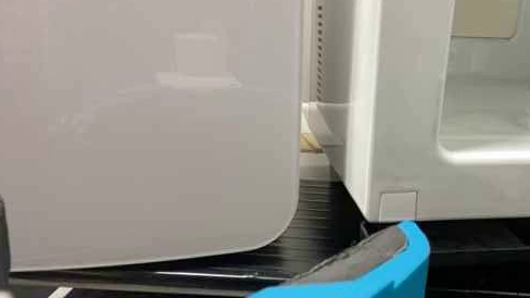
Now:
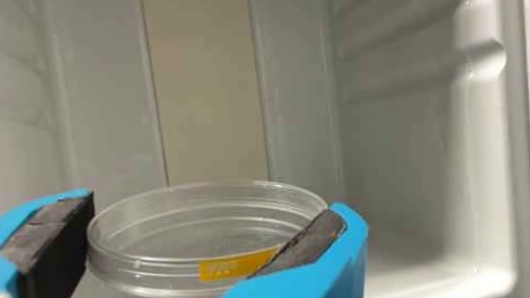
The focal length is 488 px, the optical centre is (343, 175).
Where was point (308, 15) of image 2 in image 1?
out of view
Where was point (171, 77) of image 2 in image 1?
out of view
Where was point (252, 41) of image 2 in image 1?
out of view
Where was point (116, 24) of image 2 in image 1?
out of view
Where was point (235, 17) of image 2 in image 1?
out of view
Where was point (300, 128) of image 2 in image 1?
out of view
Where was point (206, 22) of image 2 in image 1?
out of view
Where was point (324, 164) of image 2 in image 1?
out of view
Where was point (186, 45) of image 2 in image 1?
out of view
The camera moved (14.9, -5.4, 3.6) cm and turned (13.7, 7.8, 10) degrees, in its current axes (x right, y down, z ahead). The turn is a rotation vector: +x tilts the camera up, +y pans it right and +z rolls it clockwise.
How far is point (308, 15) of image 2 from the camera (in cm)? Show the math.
Match in image 1: out of view, so can't triangulate
Estimated depth ≈ 45.4 cm
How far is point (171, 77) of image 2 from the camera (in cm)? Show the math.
Match in image 1: out of view, so can't triangulate
Estimated depth ≈ 42.1 cm
